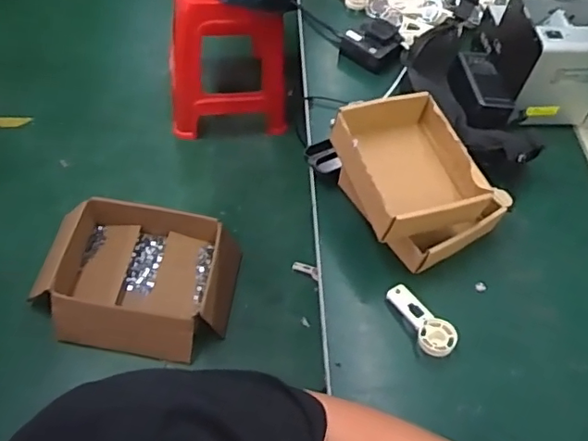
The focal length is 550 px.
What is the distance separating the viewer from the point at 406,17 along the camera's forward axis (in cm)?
92.1

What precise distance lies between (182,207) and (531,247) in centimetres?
106.1

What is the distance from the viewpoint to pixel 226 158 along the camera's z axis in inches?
64.90

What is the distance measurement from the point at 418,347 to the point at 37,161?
129.2 cm

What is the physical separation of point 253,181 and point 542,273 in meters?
1.02

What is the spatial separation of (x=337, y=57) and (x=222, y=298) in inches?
26.97

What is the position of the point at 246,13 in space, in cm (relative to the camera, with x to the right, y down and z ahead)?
(-12.6, -54.7, 144.7)

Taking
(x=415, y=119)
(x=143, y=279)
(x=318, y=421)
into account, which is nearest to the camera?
(x=318, y=421)

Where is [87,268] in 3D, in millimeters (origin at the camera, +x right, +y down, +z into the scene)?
(-526, 121, 1379)

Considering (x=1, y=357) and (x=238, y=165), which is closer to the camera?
(x=1, y=357)

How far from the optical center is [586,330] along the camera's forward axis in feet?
2.14

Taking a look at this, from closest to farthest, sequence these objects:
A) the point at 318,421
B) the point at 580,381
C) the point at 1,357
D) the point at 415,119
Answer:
the point at 318,421 < the point at 580,381 < the point at 415,119 < the point at 1,357

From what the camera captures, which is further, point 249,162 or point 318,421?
point 249,162

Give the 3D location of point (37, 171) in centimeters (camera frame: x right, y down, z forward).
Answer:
(-71.4, -13.5, 150.1)

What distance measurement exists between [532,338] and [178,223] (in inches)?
39.79

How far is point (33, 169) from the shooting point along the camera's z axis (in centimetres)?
150.2

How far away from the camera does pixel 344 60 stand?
2.946 ft

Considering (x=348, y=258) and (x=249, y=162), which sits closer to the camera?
(x=348, y=258)

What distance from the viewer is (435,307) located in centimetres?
64.4

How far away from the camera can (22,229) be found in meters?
1.35

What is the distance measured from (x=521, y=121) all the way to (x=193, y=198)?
100.2 cm

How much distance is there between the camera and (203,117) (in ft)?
5.31

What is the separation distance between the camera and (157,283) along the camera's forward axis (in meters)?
1.41
